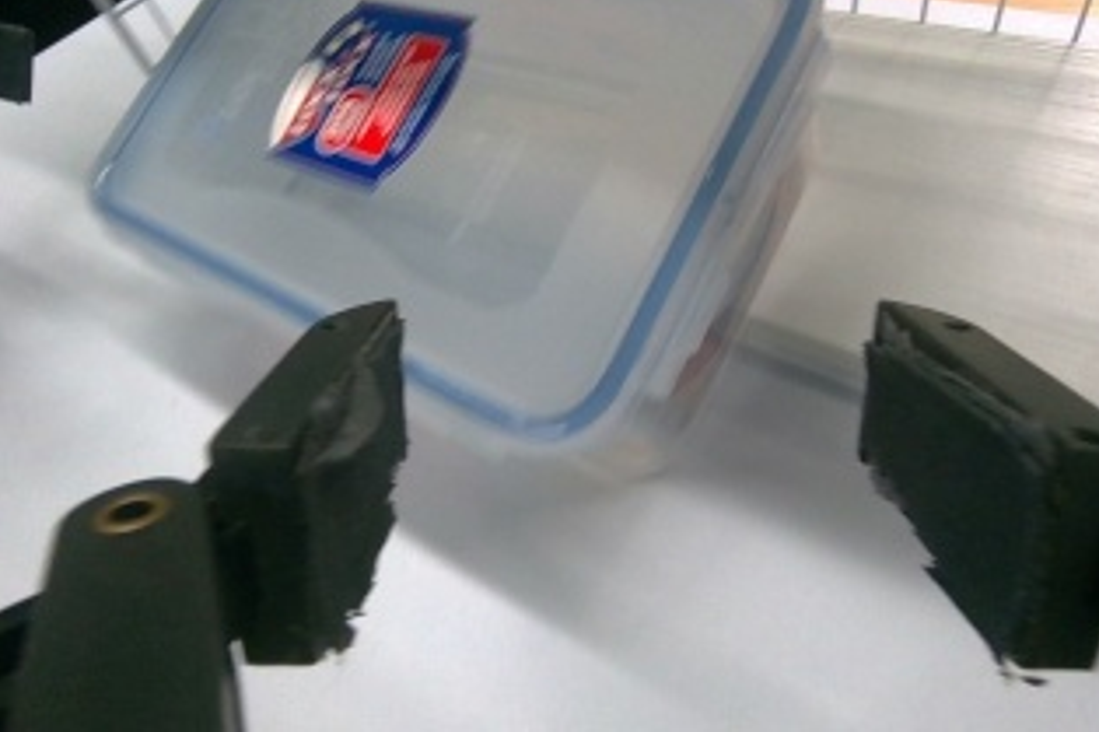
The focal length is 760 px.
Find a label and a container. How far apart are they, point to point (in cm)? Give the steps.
Label: pixel (372, 85), depth ≈ 19.2 cm
Container: pixel (470, 110), depth ≈ 17.7 cm
Offset in the image plane ≈ 2.9 cm
Depth offset = 19.2 - 17.7 = 1.5 cm
Total distance = sqrt(offset in the image plane^2 + depth offset^2) = sqrt(2.9^2 + 1.5^2) = 3.3 cm
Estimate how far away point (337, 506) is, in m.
0.074
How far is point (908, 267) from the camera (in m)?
0.208
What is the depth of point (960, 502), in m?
0.081
